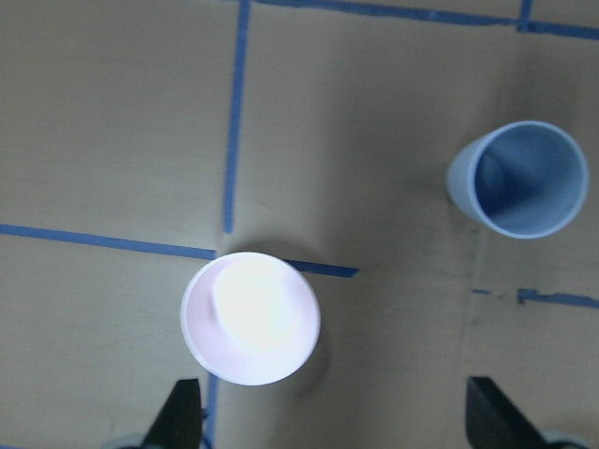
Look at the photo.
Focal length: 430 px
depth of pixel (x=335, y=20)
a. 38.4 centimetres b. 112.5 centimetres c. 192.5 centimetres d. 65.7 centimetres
a
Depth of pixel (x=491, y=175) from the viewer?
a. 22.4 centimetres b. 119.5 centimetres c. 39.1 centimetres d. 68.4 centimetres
c
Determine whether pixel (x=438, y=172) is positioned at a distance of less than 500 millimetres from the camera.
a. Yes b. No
a
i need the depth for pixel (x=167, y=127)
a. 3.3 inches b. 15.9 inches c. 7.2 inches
b
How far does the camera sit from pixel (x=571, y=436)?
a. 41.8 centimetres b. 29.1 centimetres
a
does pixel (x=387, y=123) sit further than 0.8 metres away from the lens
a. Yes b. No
b
